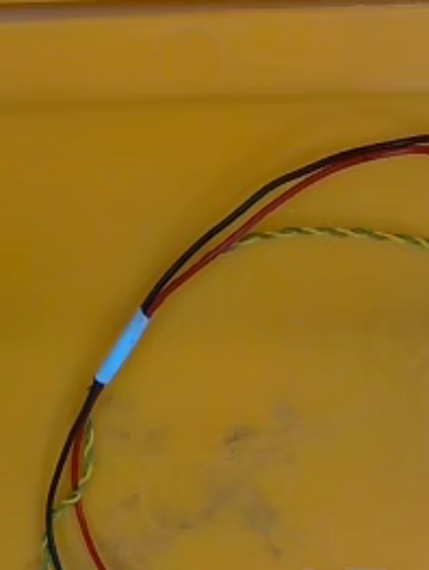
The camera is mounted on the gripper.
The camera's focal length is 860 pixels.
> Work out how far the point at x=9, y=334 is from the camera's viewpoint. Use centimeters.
23.2
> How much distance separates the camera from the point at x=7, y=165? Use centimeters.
21.0
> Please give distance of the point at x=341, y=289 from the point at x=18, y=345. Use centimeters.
8.8
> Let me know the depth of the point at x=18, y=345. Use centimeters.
23.4
